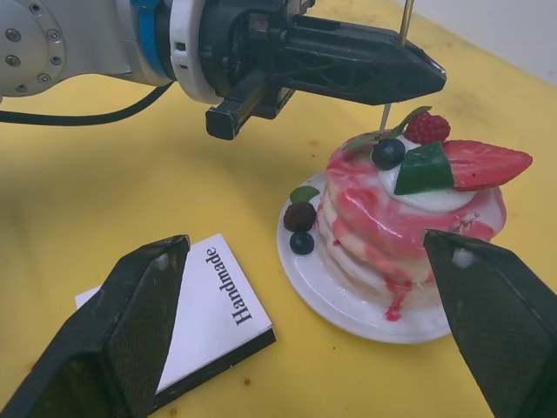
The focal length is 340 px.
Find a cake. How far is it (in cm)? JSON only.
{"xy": [399, 183], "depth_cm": 14.2}
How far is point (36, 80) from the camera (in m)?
0.17
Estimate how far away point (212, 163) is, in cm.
25.3
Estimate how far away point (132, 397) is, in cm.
6.4
